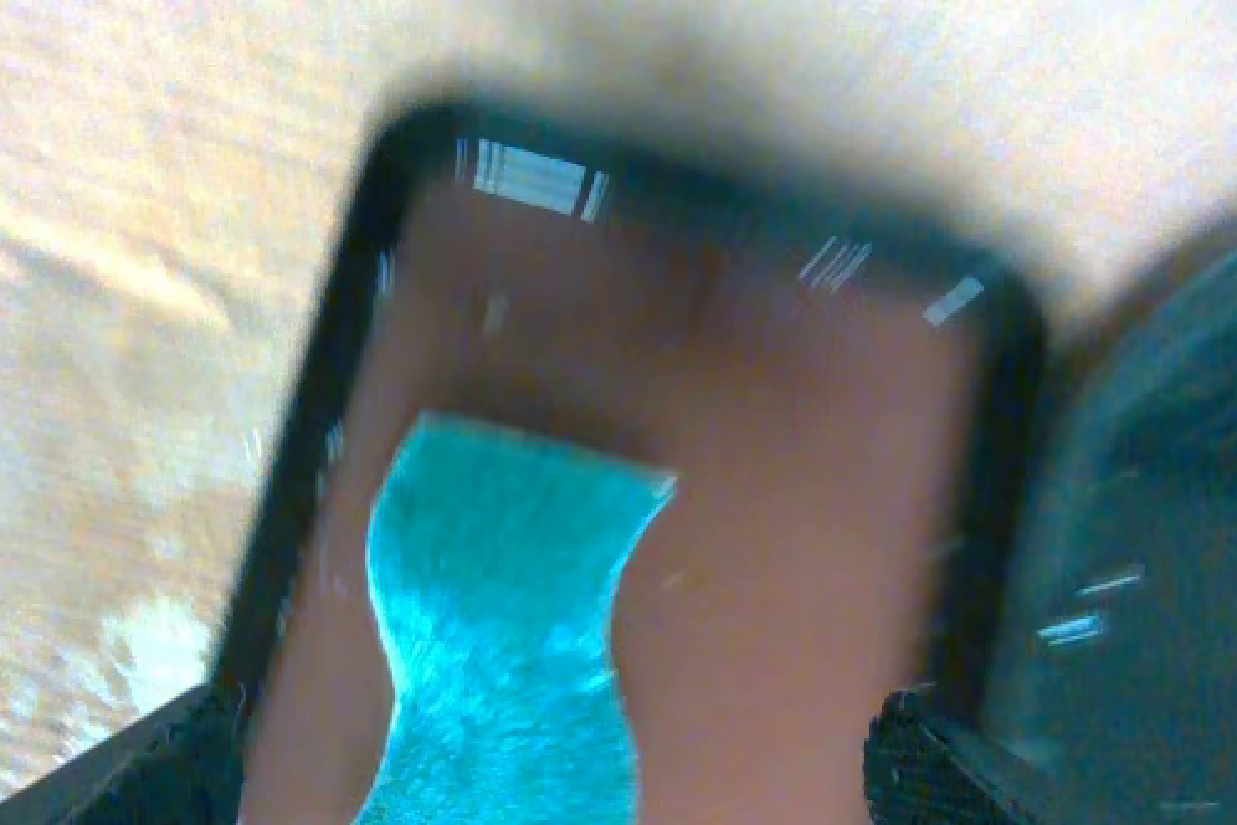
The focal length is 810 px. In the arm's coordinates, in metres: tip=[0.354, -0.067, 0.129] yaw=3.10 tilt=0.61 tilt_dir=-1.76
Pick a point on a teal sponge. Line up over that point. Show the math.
Teal sponge: at (498, 619)
Where the gripper would land: (505, 644)
Gap right in the picture: about -0.002 m
Gap up in the picture: about 0.006 m
Picture right, in the arm's axes = (cos(yaw), sin(yaw)) = (cos(3.10), sin(3.10)) = (-0.999, 0.042)
Picture up, in the arm's axes = (-sin(yaw), cos(yaw)) = (-0.042, -0.999)
Move = gap right * picture right + gap up * picture up = -0.002 * (-0.999, 0.042) + 0.006 * (-0.042, -0.999) = (0.002, -0.006) m
Target = tip + move = (0.354, -0.067) + (0.002, -0.006) = (0.356, -0.073) m
Length of the move = sqrt(0.002^2 + (-0.006)^2) = 0.006 m
Lined up before moving (within 0.02 m)? 0.006 < 0.02, so yes
